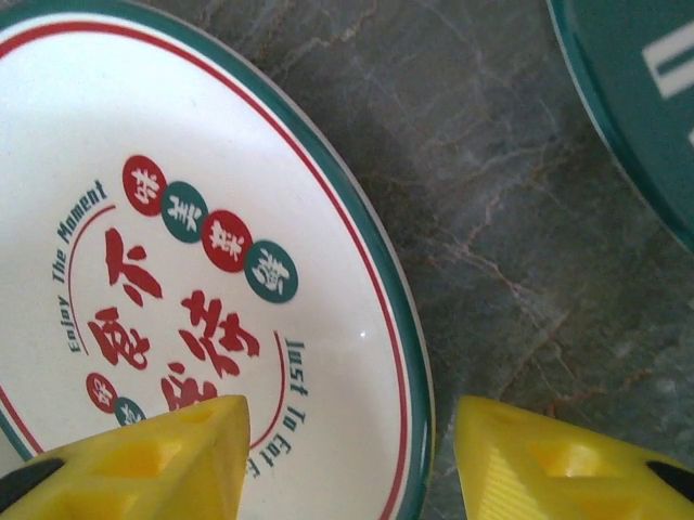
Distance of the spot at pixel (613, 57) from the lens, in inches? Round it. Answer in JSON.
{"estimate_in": 2}
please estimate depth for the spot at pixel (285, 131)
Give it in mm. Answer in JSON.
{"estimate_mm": 82}
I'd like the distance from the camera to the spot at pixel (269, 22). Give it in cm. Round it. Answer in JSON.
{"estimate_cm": 9}
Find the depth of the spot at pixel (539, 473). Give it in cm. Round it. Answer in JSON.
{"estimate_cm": 6}
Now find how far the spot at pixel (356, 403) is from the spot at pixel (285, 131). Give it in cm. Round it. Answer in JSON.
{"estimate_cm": 6}
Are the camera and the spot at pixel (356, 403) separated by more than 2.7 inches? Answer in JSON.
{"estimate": true}
